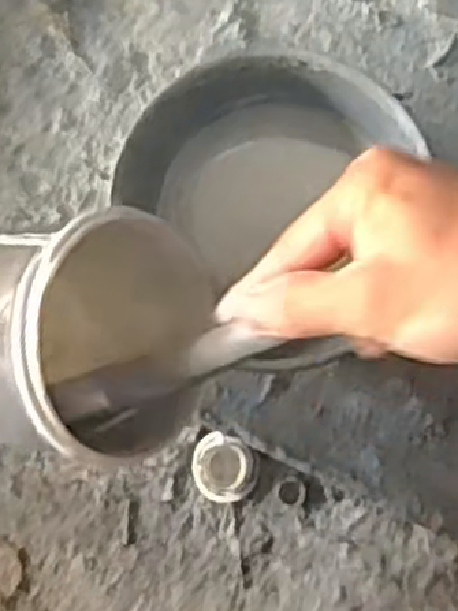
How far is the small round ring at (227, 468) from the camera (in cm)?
60.7
